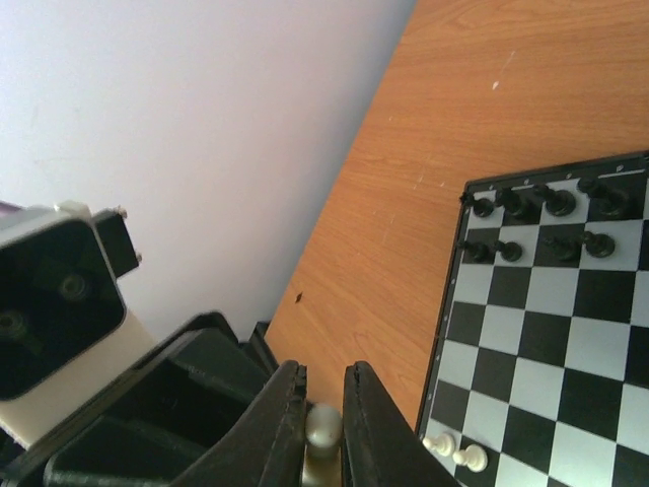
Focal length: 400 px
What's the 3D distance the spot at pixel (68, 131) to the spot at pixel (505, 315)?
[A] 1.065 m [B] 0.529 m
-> [B] 0.529 m
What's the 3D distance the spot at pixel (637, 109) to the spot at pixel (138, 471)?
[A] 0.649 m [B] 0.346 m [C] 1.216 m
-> [B] 0.346 m
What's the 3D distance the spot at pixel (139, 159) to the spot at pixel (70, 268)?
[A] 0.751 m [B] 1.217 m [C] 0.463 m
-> [C] 0.463 m
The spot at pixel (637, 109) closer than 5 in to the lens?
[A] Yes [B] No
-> [B] No
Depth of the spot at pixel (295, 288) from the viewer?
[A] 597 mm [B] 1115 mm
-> [A] 597 mm
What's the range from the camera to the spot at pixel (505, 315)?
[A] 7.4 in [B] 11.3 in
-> [B] 11.3 in
